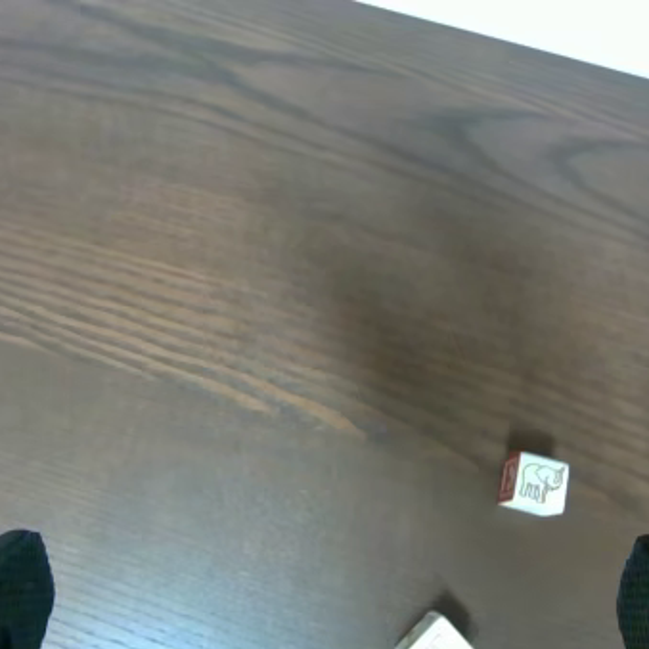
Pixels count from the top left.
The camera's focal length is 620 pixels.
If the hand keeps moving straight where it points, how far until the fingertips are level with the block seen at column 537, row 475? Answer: 22 centimetres ahead.
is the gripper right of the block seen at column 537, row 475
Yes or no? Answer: No.
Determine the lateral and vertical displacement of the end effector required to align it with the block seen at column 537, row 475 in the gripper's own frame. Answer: The gripper should go 12 centimetres right and 16 centimetres down.
